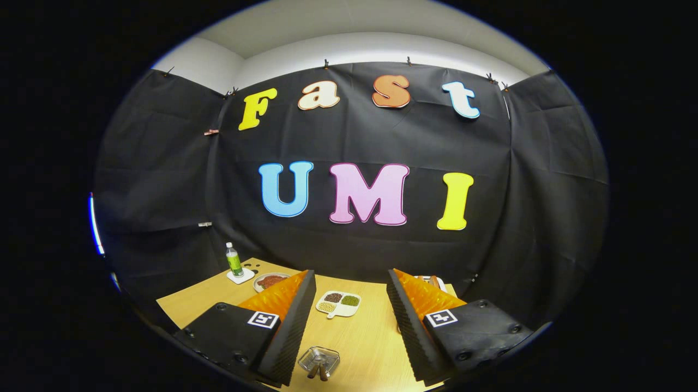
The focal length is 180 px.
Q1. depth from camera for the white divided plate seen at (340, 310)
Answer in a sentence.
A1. I'd estimate 22.1 inches.

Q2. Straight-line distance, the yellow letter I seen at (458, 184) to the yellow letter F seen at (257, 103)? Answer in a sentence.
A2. I'd say 49.7 inches.

